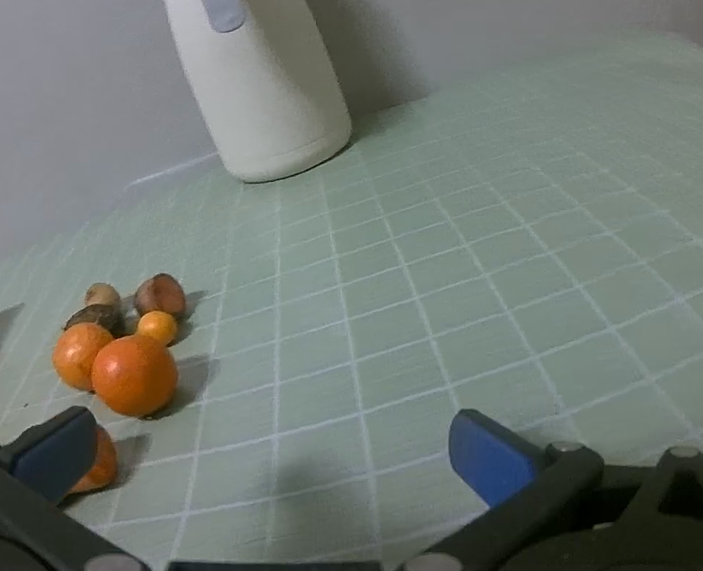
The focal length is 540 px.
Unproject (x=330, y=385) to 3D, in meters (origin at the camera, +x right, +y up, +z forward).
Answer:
(-0.009, -0.044, 0.239)

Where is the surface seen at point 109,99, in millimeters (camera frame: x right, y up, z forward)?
(-269, 213, 547)

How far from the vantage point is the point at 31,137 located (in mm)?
557

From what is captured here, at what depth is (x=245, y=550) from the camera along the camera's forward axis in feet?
0.565

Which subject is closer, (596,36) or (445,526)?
(445,526)

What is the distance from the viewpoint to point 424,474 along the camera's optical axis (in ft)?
0.600

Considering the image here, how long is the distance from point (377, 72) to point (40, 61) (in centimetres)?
38.7

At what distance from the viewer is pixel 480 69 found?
566mm

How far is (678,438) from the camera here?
0.517ft

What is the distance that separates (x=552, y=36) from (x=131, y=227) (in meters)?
0.507

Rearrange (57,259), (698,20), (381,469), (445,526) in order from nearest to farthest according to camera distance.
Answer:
(445,526) → (381,469) → (57,259) → (698,20)

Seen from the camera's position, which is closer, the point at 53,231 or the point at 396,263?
the point at 396,263

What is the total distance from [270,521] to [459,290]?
14.5cm

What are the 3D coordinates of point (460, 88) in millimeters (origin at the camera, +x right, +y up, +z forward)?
(121, 209, 551)

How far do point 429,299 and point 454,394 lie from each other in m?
0.070

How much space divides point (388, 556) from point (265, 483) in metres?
0.064

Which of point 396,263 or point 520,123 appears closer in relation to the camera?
point 396,263

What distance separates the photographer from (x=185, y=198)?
521 millimetres

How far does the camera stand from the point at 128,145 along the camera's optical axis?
1.893 ft

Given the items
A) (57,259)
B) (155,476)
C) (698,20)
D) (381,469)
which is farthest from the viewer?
(698,20)

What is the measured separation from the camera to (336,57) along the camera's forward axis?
0.550 m

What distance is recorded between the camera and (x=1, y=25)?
0.482m

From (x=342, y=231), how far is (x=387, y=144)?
14.9cm
